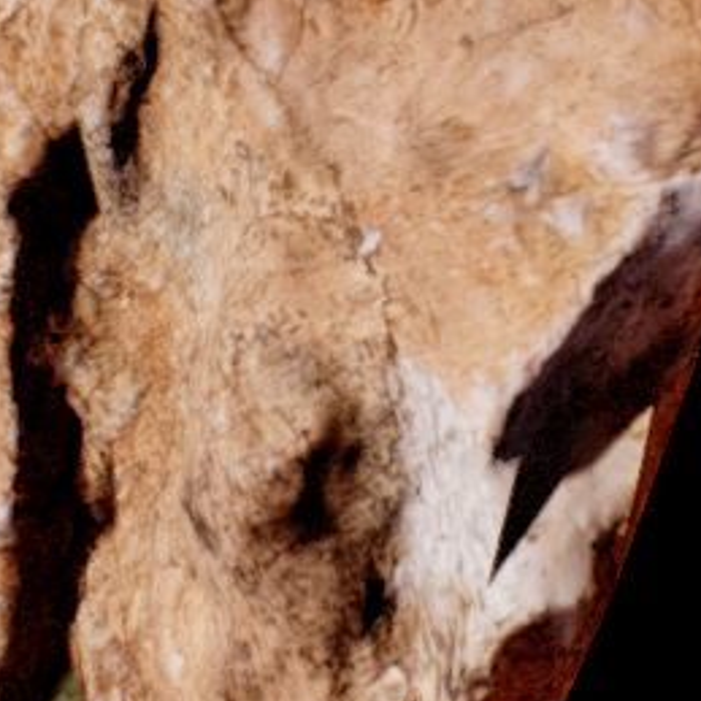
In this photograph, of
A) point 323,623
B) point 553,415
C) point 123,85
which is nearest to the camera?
point 553,415

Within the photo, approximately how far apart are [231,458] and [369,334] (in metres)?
2.86

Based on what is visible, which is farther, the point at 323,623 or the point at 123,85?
the point at 123,85

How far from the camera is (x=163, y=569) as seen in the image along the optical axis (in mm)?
16363

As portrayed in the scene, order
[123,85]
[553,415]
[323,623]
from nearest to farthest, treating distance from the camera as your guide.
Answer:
[553,415]
[323,623]
[123,85]

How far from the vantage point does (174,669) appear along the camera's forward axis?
50.8 ft

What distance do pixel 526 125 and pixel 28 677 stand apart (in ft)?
45.8

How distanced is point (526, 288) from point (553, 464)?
2439 mm

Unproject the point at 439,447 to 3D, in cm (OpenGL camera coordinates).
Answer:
(128, -133, -1215)

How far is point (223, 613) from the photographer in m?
14.5

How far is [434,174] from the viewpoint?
13.1 m

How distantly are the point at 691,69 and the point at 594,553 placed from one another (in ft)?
24.0

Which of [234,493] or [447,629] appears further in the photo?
[234,493]

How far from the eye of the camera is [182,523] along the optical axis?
1584 centimetres

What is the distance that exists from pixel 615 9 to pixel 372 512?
8944 millimetres

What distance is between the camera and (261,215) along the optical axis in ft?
46.1

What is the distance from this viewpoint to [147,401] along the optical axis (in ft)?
56.3

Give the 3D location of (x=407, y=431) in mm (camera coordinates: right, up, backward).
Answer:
(853, -1136, -12500)

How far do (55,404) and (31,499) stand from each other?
187cm

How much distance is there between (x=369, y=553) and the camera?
507 inches

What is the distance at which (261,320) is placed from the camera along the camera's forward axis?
44.1 feet

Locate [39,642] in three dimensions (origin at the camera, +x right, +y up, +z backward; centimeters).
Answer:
(-599, -563, -1760)

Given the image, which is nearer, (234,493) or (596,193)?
(596,193)
